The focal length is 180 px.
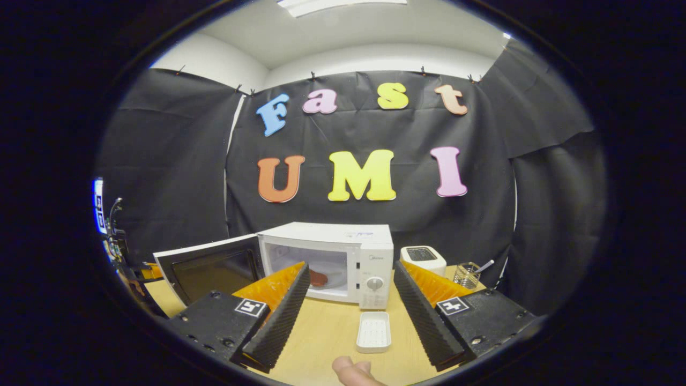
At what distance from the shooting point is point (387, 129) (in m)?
0.884

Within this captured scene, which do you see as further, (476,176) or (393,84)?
(393,84)

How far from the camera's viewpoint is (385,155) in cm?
88.2

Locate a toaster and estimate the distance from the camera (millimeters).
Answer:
(423, 257), 485 millimeters

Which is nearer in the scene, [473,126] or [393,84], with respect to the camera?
[473,126]

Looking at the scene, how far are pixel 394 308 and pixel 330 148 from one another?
910 millimetres

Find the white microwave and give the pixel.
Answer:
[343, 252]

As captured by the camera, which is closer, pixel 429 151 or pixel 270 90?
pixel 429 151

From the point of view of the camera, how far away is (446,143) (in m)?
0.797

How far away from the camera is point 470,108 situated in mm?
747

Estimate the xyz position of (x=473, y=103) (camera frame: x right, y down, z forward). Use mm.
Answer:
(843, -695, 735)

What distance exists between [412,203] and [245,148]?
3.667 feet

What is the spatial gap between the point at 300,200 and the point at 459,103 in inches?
48.35

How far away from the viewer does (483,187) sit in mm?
719

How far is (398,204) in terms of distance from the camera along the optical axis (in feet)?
2.756

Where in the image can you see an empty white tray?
(373, 332)

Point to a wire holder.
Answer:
[467, 274]

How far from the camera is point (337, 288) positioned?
49.9cm

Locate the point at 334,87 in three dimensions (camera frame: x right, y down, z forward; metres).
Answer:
(-0.076, -0.857, 0.970)

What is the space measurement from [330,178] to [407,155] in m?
0.440

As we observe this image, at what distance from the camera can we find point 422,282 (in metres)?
0.101
